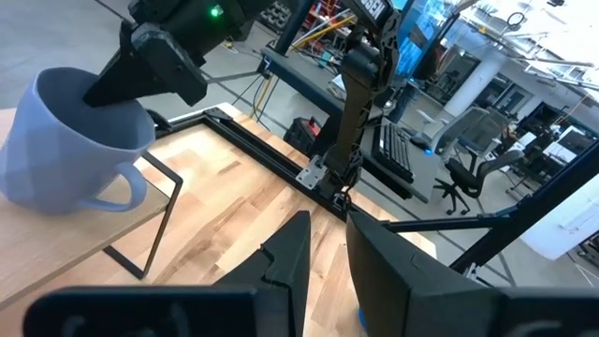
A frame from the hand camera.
Hey, the gripper's getting a bit close to the grey-blue mug — which way should it scoot sideways to back off?

Right.

The handle left of gripper?

Yes.

